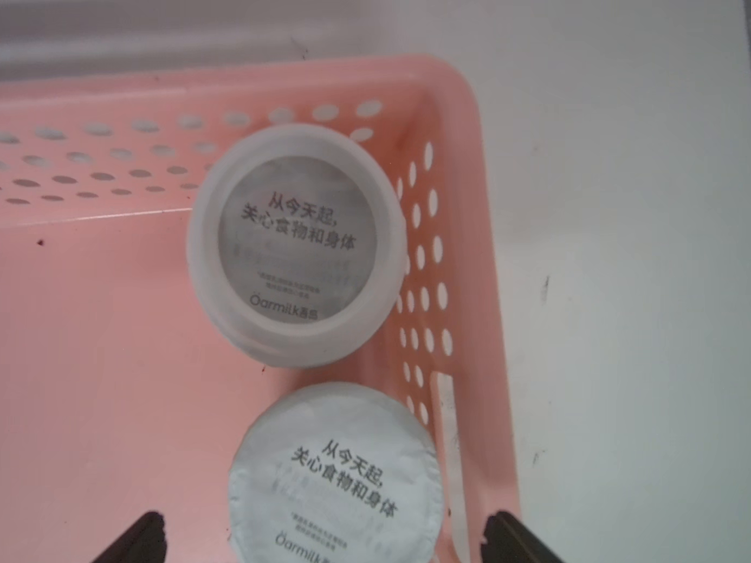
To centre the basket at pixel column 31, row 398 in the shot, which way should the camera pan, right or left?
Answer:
Left.
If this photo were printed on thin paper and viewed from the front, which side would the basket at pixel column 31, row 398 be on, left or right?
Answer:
Left.
